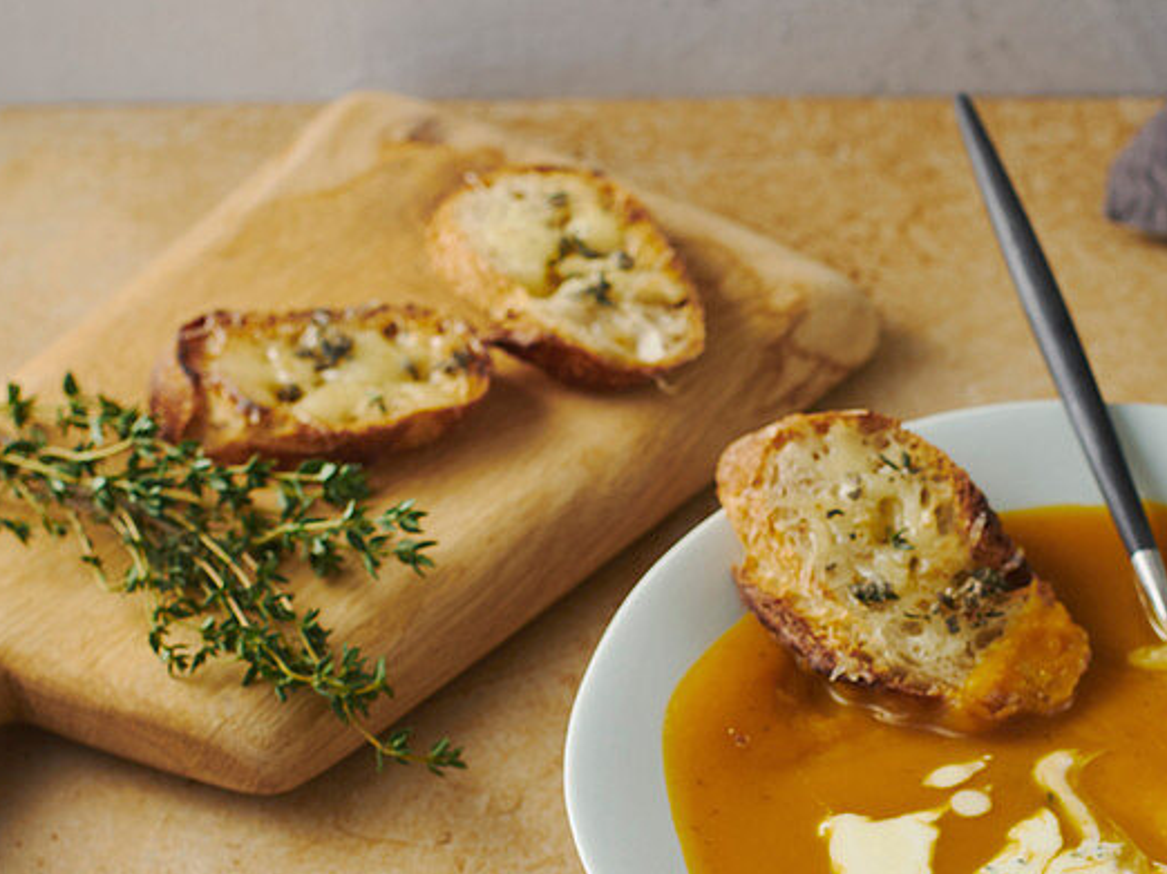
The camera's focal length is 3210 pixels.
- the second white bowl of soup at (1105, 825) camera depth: 26.5 in
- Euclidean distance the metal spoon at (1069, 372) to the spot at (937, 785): 4.7 in
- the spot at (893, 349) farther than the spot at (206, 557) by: 4.4 in
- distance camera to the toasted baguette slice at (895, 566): 28.2 in
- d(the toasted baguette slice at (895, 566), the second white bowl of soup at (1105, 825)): 3.2 in
